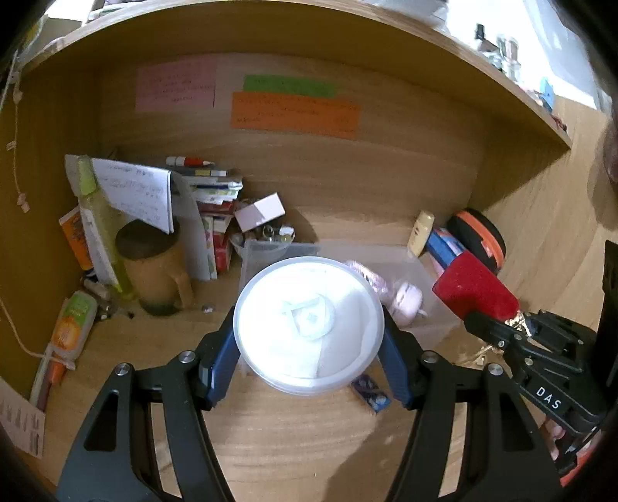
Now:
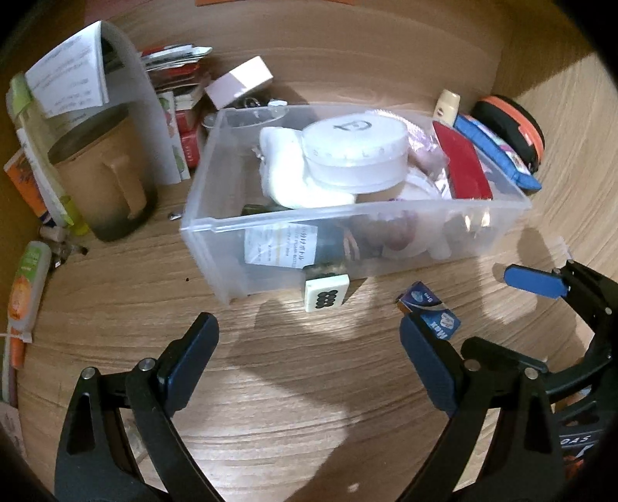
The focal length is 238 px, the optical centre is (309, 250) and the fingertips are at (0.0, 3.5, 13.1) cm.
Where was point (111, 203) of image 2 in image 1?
[164, 294]
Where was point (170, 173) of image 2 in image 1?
[203, 273]
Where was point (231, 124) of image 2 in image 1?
[253, 251]
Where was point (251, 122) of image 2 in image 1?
[266, 249]
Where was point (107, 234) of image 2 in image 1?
[154, 311]
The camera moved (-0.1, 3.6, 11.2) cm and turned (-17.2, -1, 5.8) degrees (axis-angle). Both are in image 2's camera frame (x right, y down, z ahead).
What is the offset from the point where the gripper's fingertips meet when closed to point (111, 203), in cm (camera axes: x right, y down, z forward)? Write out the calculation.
Match in image 1: (164, 294)
Lens distortion: too large to triangulate
Depth by eye ≈ 14.9 cm
Right of the camera ≈ -17.1 cm
Down from the camera ≈ -4.1 cm
Offset = (right, down, depth) - fingertips = (-17.1, -4.1, 14.9) - (0.0, 3.5, 13.1) = (-17.1, -7.6, 1.8) cm
Would closing now pinch that exact spot? no
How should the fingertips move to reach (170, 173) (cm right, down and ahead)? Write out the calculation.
Match in image 1: (203, 273)
Lens distortion: too large to triangulate
Depth by eye ≈ 22.8 cm
Right of the camera ≈ -15.8 cm
Down from the camera ≈ -8.7 cm
Offset = (right, down, depth) - fingertips = (-15.8, -8.7, 22.8) - (0.0, 3.5, 13.1) = (-15.8, -12.2, 9.7) cm
Would closing now pinch that exact spot? no
